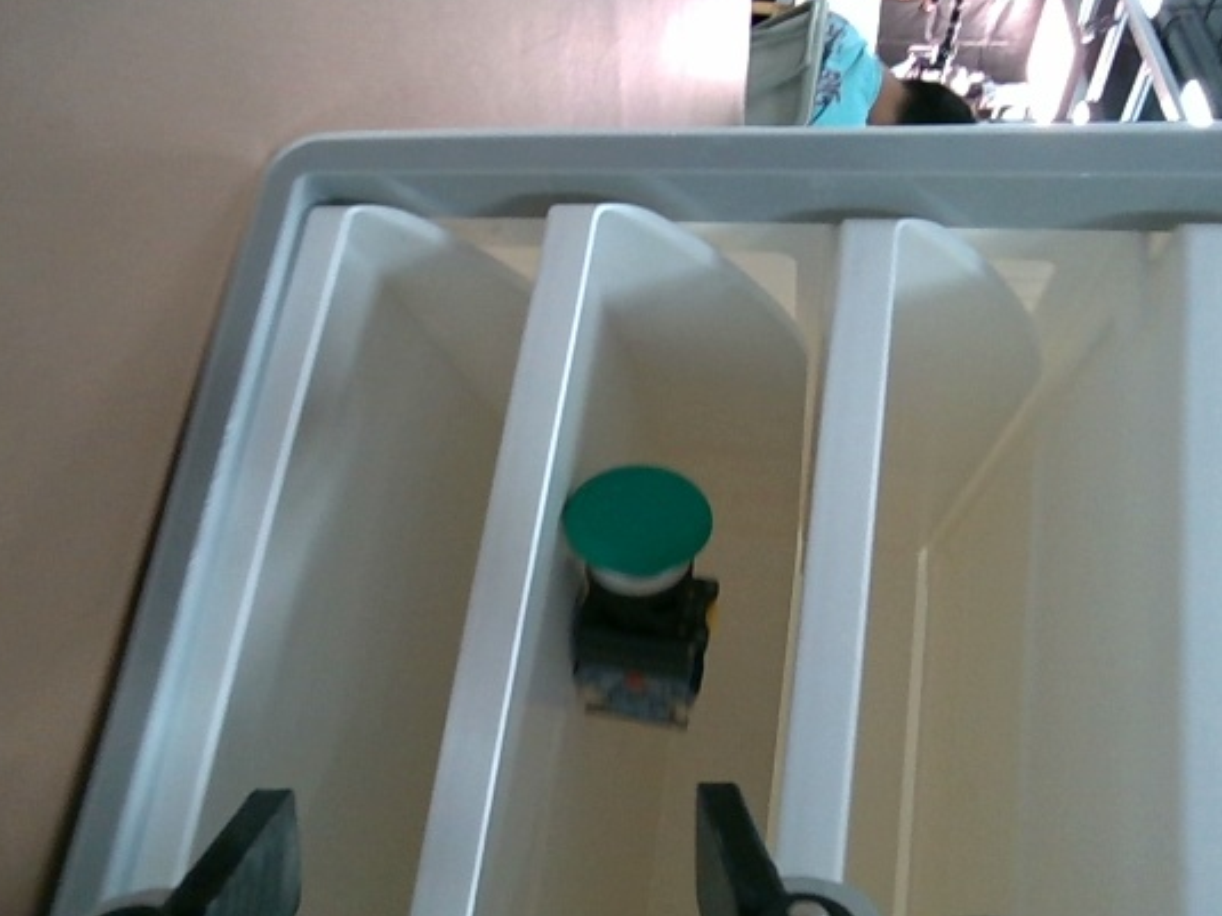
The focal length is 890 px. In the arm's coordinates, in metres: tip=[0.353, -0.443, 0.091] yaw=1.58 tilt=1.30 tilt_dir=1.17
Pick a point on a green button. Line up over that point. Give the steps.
Green button: pixel (636, 521)
Where the gripper would land: (75, 722)
Gap right in the image ≈ 0.078 m
Gap up in the image ≈ 0.022 m
Image right, in the arm's axes = (cos(yaw), sin(yaw)) = (cos(1.58), sin(1.58)) = (-0.009, 1.000)
Image up, in the arm's axes = (-sin(yaw), cos(yaw)) = (-1.000, -0.009)
Move = gap right × image right + gap up × image up = 0.078 × (-0.009, 1.000) + 0.022 × (-1.000, -0.009) = (-0.023, 0.078) m
New position = tip + move = (0.353, -0.443) + (-0.023, 0.078) = (0.330, -0.365) m
Length of the move = √((-0.023)² + 0.078²) = 0.081 m
Lined up before the move (within 0.02 m)? 0.081 ≥ 0.02, so no
